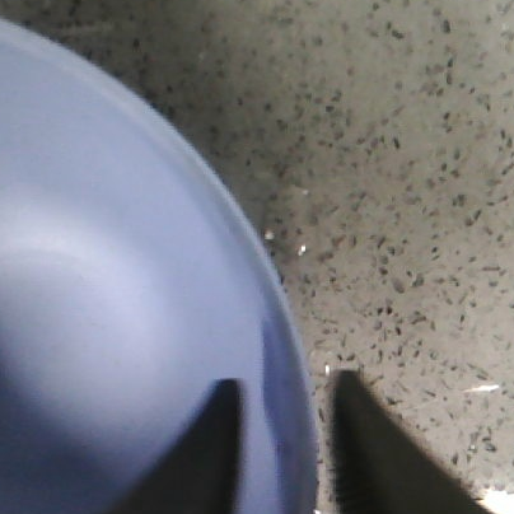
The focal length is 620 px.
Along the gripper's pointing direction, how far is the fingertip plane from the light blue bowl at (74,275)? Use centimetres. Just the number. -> 4.9
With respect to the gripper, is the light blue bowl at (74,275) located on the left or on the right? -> left
